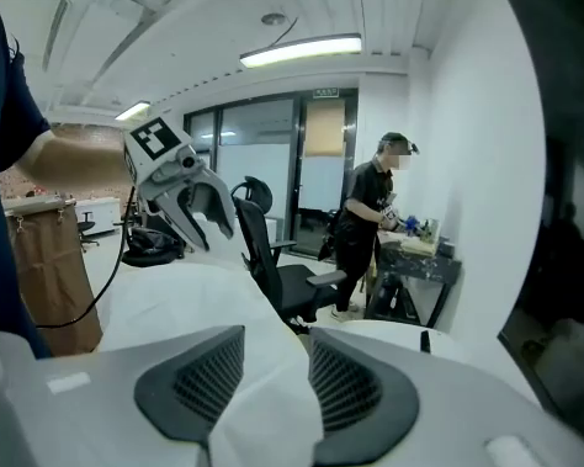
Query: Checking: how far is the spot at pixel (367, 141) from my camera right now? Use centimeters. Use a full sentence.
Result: The distance between the lens and the spot at pixel (367, 141) is 211.0 cm.
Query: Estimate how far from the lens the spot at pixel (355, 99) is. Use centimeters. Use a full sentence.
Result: The spot at pixel (355, 99) is at a depth of 228.2 cm.
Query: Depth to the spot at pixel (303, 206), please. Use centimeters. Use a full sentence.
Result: The camera is separated from the spot at pixel (303, 206) by 293.8 cm.
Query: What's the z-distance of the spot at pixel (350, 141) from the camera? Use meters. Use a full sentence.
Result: The estimated depth of the spot at pixel (350, 141) from the camera is 2.467 m.
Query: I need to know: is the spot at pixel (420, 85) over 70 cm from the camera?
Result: yes
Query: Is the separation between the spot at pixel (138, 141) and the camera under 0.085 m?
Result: no
